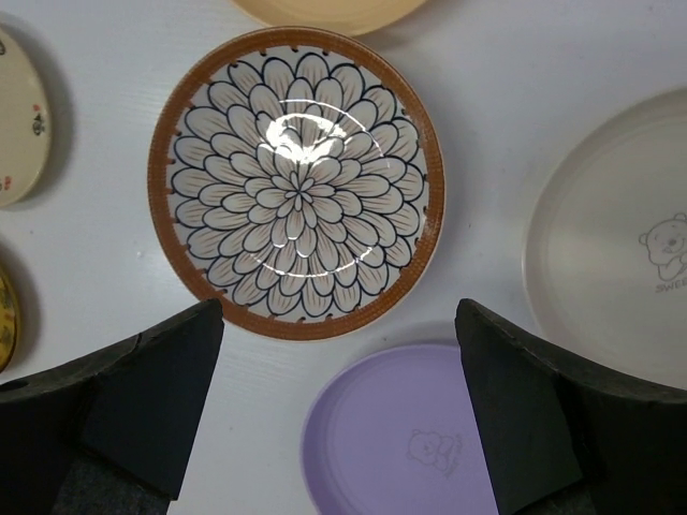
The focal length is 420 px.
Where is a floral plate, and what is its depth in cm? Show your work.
Pixel: (296, 182)
Edge pixels: (296, 28), (296, 339)
Size in pixels = 339 - 28 = 311 px
Actual size ≈ 20.3 cm
Depth = focal length · actual size / size in pixels = 420 · 20.3 / 311 = 27.4 cm
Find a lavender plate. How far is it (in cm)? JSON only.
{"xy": [398, 441], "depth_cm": 33.1}
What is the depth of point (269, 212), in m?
0.31
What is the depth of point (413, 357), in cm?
31.4
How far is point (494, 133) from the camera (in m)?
0.28
